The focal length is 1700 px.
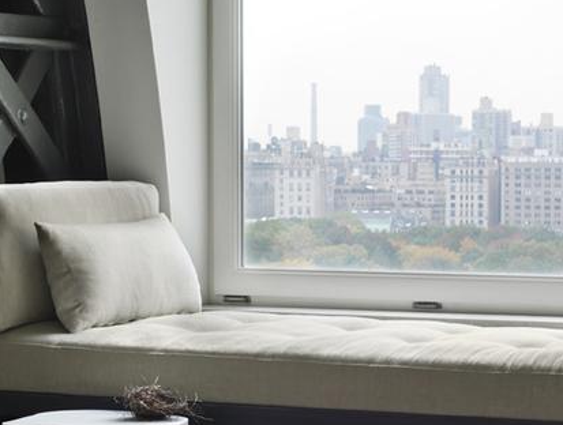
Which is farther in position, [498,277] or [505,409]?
[498,277]

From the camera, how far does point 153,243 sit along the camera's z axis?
5.13m

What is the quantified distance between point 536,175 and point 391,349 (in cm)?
109

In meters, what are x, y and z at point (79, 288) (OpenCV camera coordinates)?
(-0.56, 0.21, 4.78)

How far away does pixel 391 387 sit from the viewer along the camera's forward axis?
425cm

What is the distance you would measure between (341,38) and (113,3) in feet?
2.40

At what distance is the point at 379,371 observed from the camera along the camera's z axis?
4260mm

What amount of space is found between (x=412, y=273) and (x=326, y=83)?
682mm

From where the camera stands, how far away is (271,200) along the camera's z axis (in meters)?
5.62

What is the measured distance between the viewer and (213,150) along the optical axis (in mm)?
5672

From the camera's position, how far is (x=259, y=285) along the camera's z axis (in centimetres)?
559

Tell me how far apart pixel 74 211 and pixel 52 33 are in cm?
68

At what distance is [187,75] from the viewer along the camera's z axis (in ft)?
18.2

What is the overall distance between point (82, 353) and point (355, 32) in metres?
1.49

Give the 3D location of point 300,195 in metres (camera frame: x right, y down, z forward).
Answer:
(0.06, -0.06, 5.58)

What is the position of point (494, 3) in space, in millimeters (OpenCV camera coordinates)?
(654, -643, 5218)

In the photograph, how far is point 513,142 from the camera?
522 centimetres

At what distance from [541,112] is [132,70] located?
1.29 meters

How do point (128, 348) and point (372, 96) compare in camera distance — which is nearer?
point (128, 348)

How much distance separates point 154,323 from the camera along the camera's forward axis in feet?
16.2
